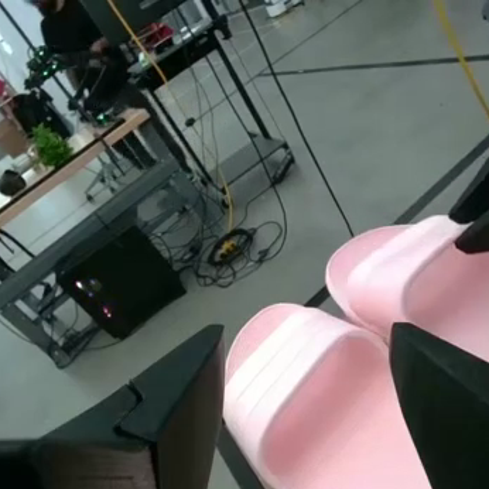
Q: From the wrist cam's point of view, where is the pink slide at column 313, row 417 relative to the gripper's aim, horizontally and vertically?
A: Right 0.016m, down 0.104m.
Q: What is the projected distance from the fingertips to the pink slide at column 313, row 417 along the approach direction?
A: Roughly 0.100m.
